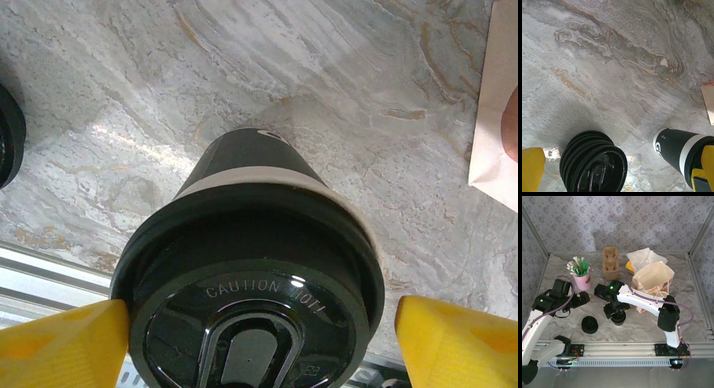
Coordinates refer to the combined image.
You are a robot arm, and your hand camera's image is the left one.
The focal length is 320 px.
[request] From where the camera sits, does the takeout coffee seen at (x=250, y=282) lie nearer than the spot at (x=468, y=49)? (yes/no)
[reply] yes
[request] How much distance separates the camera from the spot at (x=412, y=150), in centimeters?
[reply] The spot at (x=412, y=150) lies at roughly 20.7 centimeters from the camera.
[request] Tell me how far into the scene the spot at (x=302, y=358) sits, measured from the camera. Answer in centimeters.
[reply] Looking through the camera, the spot at (x=302, y=358) is about 9.3 centimeters away.
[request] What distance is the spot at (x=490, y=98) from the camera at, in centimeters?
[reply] In camera coordinates, the spot at (x=490, y=98) has a depth of 18.1 centimeters.
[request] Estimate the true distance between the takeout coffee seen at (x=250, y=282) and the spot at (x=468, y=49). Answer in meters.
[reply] The vector from the takeout coffee seen at (x=250, y=282) to the spot at (x=468, y=49) has a length of 0.191 meters.
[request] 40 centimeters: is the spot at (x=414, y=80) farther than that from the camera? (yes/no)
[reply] no
